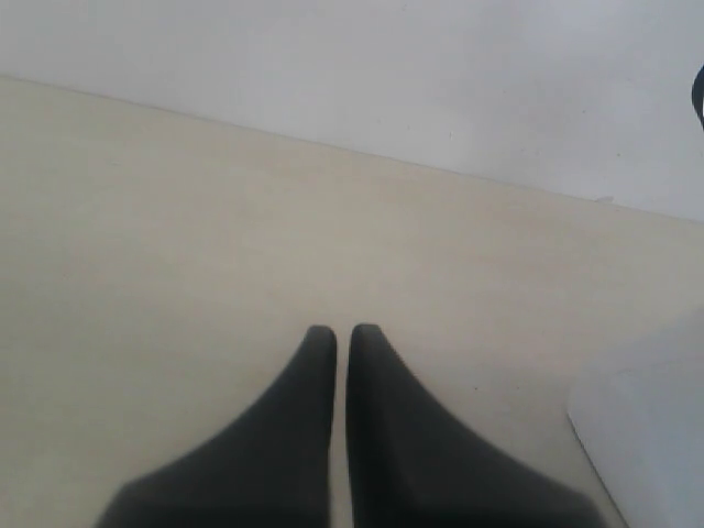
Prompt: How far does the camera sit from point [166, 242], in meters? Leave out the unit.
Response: 0.455

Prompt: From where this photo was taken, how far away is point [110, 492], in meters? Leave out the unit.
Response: 0.277

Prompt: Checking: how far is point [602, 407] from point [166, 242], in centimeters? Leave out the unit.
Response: 36.1

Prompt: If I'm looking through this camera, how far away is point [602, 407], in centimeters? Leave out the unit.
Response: 39.4

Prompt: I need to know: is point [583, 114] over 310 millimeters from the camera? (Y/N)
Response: Y

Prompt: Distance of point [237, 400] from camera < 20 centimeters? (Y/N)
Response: N

